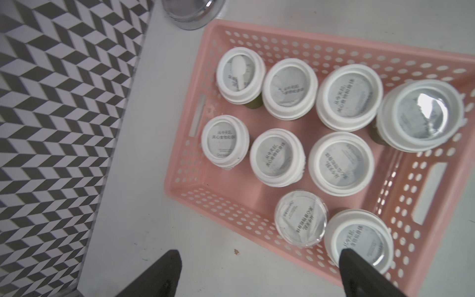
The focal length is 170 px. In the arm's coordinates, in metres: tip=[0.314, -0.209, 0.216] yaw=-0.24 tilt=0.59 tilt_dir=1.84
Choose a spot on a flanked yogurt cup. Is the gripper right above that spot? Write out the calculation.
Flanked yogurt cup: at (225, 135)
Spot straight below the gripper: (280, 200)
Offset right in the picture ≈ -0.076 m
Offset up in the picture ≈ 0.085 m
Picture right, in the arm's axes = (cos(yaw), sin(yaw)) = (cos(-0.24), sin(-0.24)) = (0.971, -0.238)
Picture up, in the arm's axes = (-sin(yaw), cos(yaw)) = (0.238, 0.971)
Move = offset right × picture right + offset up × picture up = -0.076 × (0.971, -0.238) + 0.085 × (0.238, 0.971) = (-0.054, 0.101) m
Target = tip + move = (0.314, -0.209) + (-0.054, 0.101) = (0.260, -0.108) m
Distance to move = √((-0.054)² + 0.101²) = 0.115 m
Lined up (within 0.02 m)? 0.115 ≥ 0.02, so no
